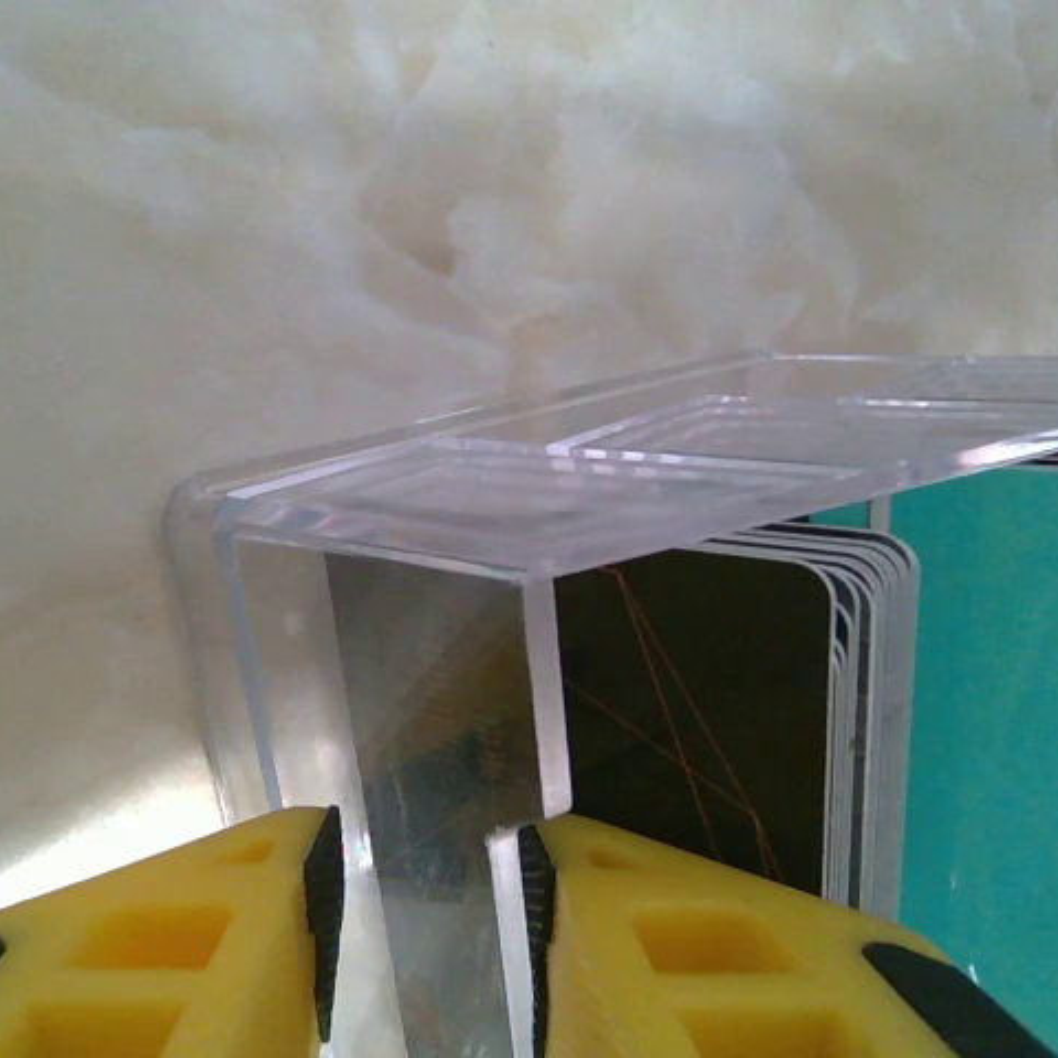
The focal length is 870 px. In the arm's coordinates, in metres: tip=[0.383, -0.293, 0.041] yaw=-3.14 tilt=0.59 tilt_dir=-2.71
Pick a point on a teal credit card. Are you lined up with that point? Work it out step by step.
Teal credit card: pixel (1043, 578)
Where the gripper would land: (407, 830)
Error right in the picture ≈ 0.075 m
Error up in the picture ≈ 0.026 m
Picture right, in the arm's axes = (cos(yaw), sin(yaw)) = (cos(-3.14), sin(-3.14)) = (-1.000, -0.002)
Picture up, in the arm's axes = (-sin(yaw), cos(yaw)) = (0.002, -1.000)
Move = error right × picture right + error up × picture up = 0.075 × (-1.000, -0.002) + 0.026 × (0.002, -1.000) = (-0.075, -0.026) m
Target = tip + move = (0.383, -0.293) + (-0.075, -0.026) = (0.308, -0.319) m
Distance to move = √((-0.075)² + (-0.026)²) = 0.079 m
Lined up (within 0.02 m)? 0.079 ≥ 0.02, so no
